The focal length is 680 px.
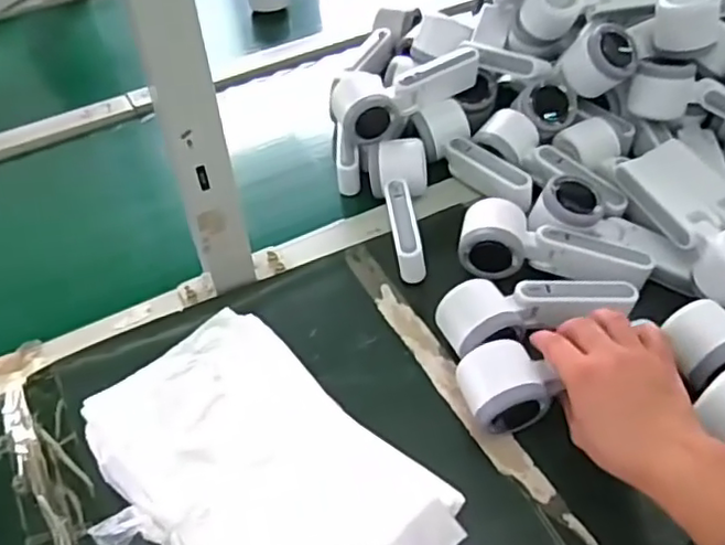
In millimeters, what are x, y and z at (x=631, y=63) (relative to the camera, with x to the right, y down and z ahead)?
(271, -210, 683)

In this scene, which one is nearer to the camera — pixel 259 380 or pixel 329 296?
pixel 259 380

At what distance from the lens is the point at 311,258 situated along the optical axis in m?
0.651

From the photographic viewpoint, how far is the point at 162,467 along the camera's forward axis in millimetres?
447

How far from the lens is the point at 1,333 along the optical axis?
1.959 ft

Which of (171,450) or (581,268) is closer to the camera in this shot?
(171,450)

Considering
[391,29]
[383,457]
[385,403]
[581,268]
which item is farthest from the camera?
[391,29]

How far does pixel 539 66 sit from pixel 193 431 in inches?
19.64

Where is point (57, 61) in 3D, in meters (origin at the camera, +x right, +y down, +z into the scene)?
(-0.493, -0.342, 1.092)

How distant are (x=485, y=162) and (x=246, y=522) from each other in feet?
1.372

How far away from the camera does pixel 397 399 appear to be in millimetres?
552

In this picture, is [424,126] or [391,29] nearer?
[424,126]

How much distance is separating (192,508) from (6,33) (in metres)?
0.905

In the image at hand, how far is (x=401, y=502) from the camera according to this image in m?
0.444

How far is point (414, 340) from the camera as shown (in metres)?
0.589

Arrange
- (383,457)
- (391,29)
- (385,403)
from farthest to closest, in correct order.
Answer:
(391,29)
(385,403)
(383,457)

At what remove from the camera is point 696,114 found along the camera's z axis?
706mm

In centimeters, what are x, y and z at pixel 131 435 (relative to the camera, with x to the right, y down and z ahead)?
(-15.8, 11.1, 46.2)

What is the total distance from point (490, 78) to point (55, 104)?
77.6 centimetres

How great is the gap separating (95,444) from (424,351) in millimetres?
268

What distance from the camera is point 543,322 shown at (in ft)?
1.872

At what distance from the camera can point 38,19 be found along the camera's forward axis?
1.039 m

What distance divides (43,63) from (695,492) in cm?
109.1
